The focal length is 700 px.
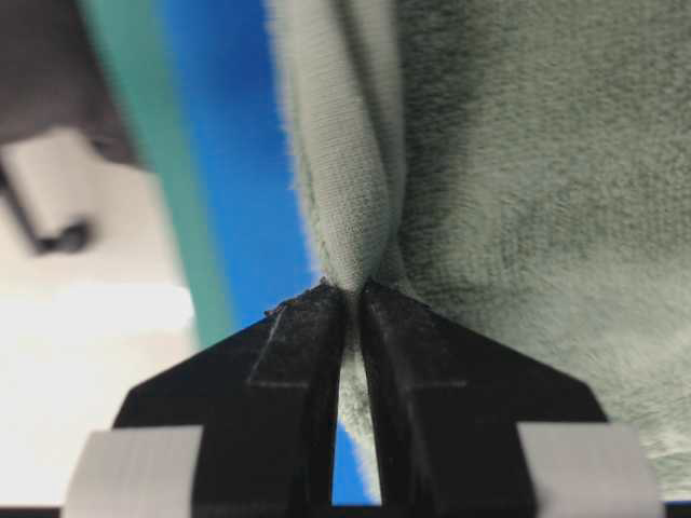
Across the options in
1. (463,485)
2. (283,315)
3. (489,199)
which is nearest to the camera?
(463,485)

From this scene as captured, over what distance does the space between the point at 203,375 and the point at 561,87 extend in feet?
0.37

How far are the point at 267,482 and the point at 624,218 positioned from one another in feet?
0.42

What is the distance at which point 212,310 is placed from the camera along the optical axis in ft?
0.73

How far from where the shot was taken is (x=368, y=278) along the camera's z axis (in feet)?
0.48

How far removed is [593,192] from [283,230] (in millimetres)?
85

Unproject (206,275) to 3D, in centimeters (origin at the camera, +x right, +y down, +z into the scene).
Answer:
(-4.2, 0.2, 21.8)

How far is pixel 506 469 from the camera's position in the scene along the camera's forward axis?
7.8 cm

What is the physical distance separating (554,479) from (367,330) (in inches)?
2.14

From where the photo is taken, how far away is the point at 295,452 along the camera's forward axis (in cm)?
7.7

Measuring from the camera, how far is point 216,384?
0.09m

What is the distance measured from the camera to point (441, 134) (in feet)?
0.54

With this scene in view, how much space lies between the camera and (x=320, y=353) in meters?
0.10

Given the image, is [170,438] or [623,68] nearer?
[170,438]

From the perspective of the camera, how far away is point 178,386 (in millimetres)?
88

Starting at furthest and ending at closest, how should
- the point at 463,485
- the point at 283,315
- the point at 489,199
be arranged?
the point at 489,199 > the point at 283,315 > the point at 463,485

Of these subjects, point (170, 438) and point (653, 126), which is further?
point (653, 126)

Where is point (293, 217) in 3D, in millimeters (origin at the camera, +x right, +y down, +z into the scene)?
(-14, -15, 200)

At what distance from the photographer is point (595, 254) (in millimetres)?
176

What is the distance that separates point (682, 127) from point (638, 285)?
4.1cm

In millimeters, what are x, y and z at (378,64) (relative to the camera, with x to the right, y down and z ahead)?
(8, -43, 146)

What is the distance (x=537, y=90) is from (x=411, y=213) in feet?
0.13

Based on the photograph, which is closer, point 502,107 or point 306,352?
point 306,352
